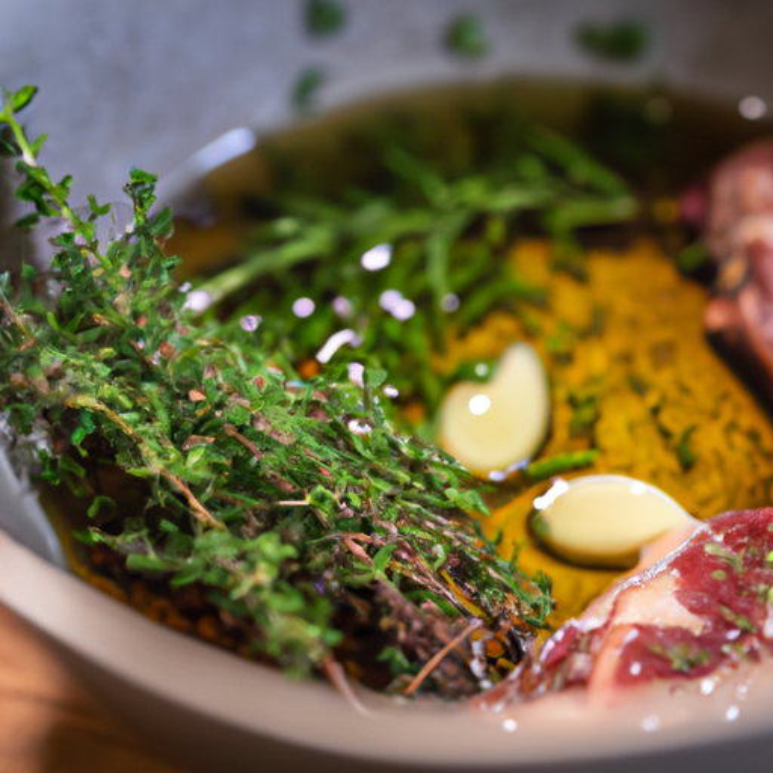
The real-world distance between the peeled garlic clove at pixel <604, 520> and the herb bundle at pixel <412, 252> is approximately 0.076 m.
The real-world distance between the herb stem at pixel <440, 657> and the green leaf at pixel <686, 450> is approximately 0.076 m.
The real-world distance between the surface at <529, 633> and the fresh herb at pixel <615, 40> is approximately 0.181 m.
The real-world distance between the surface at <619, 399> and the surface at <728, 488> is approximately 0.027 m.
